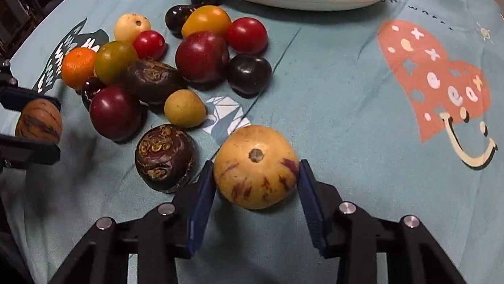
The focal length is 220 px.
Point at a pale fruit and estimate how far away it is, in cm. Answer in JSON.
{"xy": [255, 171], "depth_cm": 10.3}
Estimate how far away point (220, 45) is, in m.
0.148
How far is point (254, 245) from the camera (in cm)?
11.1
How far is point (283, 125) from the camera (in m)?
0.149
